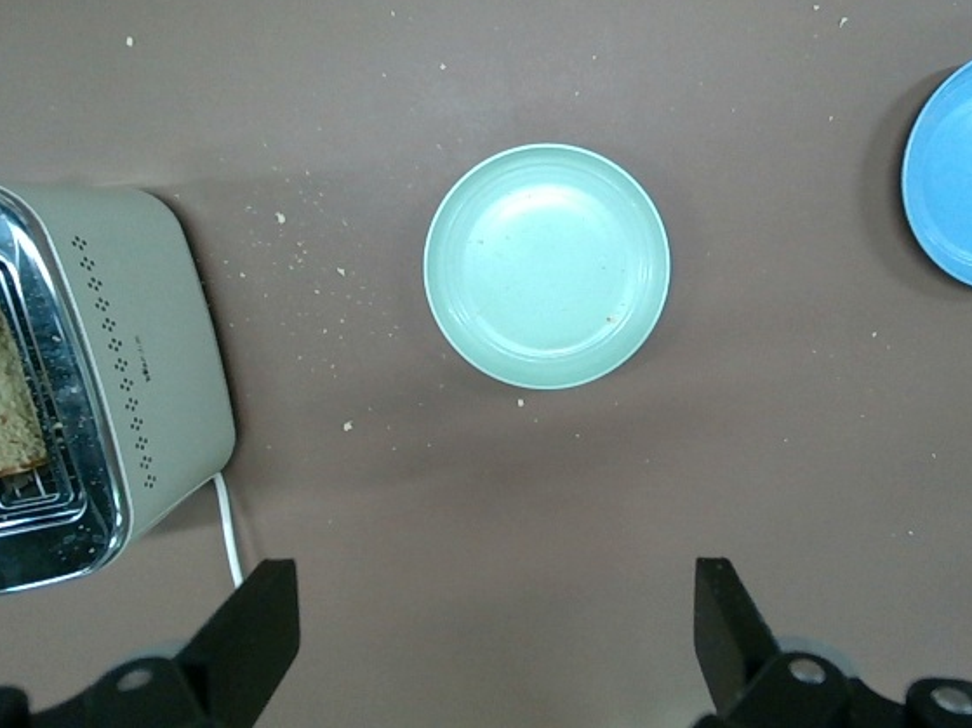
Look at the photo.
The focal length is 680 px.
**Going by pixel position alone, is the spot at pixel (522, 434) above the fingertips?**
yes

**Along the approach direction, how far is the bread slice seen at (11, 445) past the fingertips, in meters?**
0.221 meters

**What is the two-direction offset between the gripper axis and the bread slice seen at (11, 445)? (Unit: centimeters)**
29.7 centimeters left, then 3.1 centimeters down

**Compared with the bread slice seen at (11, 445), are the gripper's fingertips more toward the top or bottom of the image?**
bottom

